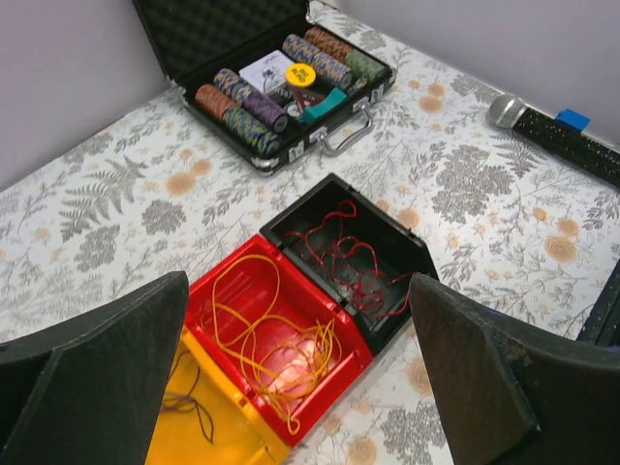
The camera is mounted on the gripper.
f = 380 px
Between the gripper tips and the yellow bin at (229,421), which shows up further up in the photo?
the gripper tips
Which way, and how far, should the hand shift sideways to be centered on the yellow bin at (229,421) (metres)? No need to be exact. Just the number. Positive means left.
+0.07
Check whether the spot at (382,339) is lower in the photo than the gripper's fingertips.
yes
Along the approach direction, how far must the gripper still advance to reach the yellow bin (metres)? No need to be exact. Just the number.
0.02
